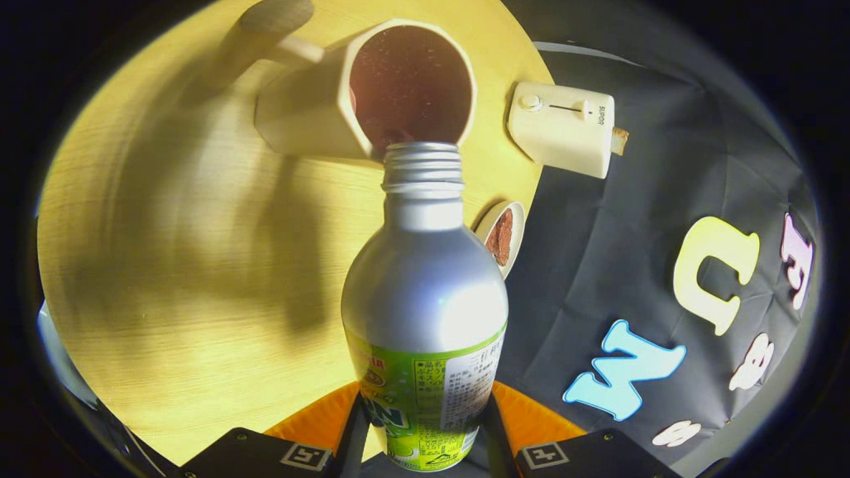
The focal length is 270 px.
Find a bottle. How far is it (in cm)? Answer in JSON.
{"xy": [424, 293], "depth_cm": 7.8}
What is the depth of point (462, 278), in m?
0.081
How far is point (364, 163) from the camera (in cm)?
11.0
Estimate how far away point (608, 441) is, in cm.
6.1
